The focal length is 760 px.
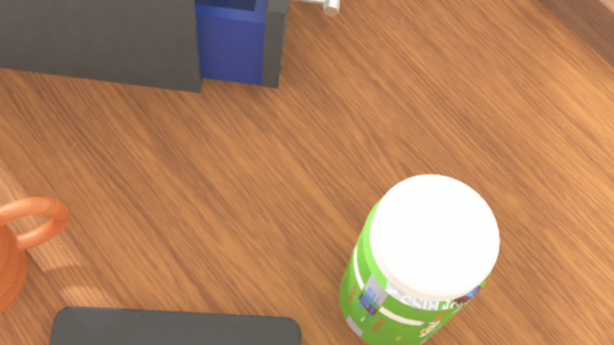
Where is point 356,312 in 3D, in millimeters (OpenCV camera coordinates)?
(29, 84, 453)

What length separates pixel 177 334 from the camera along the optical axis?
470mm

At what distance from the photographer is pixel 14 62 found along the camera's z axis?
21.09 inches

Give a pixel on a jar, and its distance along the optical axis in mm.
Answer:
(417,261), 373 mm

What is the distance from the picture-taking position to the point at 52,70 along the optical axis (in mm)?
541

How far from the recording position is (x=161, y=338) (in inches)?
18.42

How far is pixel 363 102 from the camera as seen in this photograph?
558 millimetres

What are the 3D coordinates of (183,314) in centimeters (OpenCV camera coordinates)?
(-7.7, 8.9, 47.5)

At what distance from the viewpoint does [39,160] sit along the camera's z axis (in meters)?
0.519

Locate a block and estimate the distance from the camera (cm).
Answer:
[600, 6], 56.1 cm

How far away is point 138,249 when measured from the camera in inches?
19.63

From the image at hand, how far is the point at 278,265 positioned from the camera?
1.646 ft
